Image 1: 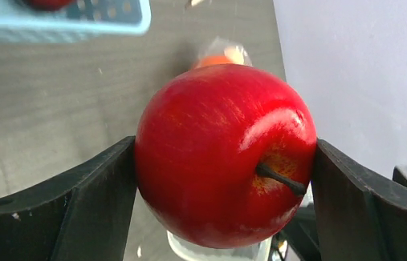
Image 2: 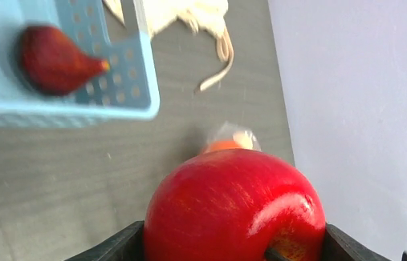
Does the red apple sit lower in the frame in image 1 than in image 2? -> No.
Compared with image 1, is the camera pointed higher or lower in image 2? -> Higher.
